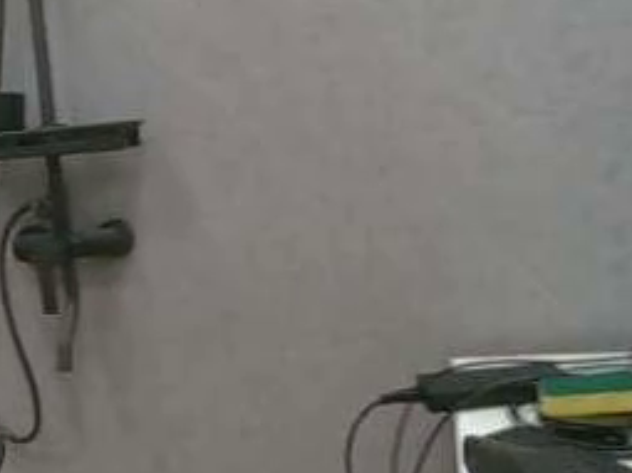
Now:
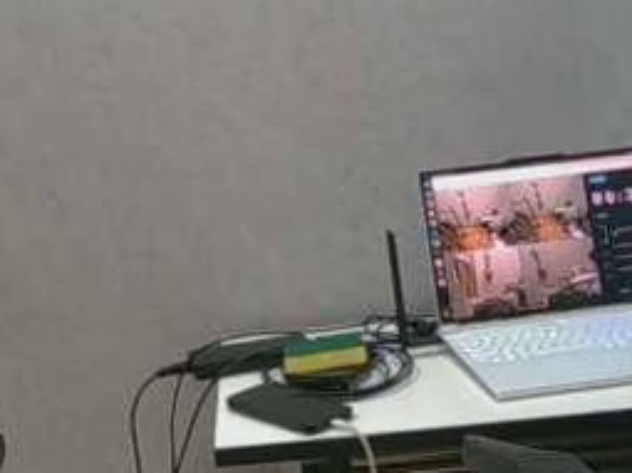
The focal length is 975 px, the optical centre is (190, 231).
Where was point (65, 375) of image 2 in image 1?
[266, 386]
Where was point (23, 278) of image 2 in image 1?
[225, 276]
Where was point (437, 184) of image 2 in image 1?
out of view
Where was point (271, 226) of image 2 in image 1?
[515, 232]
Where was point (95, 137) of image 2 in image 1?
[314, 122]
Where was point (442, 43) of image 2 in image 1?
out of view
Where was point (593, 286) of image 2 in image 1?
out of view
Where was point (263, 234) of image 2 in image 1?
[506, 240]
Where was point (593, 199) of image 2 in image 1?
out of view
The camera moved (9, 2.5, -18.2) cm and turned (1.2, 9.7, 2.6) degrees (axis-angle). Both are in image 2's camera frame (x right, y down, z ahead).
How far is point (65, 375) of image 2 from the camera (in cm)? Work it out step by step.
Same point in image 1: (266, 386)
Lens distortion: small
Corrected for the turn = (266, 386) rotated by (-1.2, -9.7, -2.6) degrees = (108, 407)
Disparity in x = 108 - 65 = 43 px
Pixels from centre = 108 - 190 = -82 px
Depth = (focal length * move right - pixels from centre * move ahead) / disparity = (975 * 9 - (-82) * (-18.2)) / 43 = (8775 - 1492.4) / 43 = 7282.6 / 43 = 169.4 cm
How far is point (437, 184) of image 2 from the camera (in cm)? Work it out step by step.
Same point in image 1: out of view, so can't triangulate
Estimated depth ~ 143.9 cm
